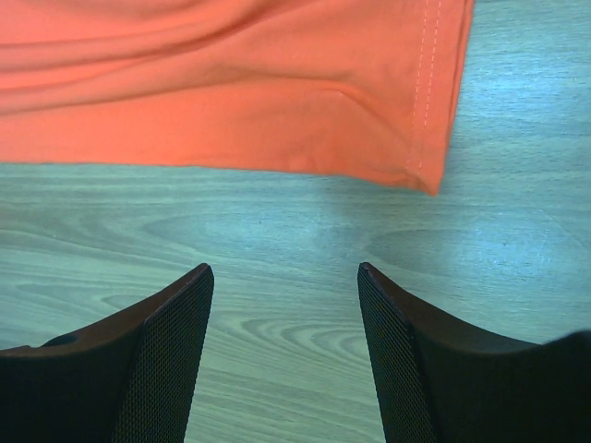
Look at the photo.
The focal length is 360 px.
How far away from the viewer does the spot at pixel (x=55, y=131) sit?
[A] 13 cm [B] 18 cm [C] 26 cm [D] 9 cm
C
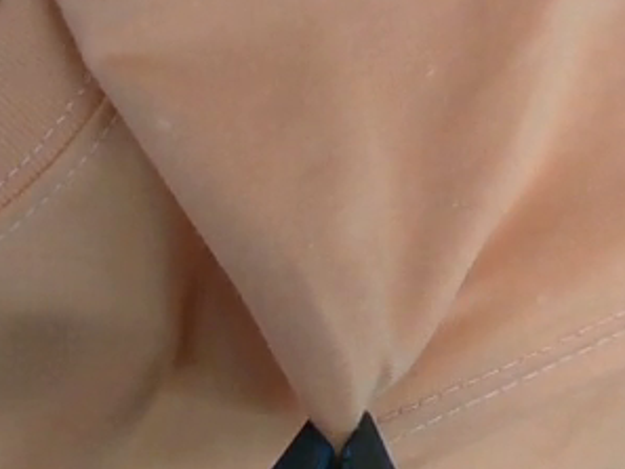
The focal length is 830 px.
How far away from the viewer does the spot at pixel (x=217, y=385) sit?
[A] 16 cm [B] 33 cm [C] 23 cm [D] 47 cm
A
